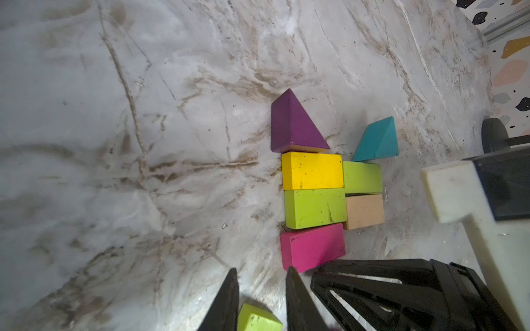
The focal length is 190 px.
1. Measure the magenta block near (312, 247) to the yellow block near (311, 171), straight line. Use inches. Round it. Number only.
2
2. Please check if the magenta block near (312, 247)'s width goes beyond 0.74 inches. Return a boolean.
True
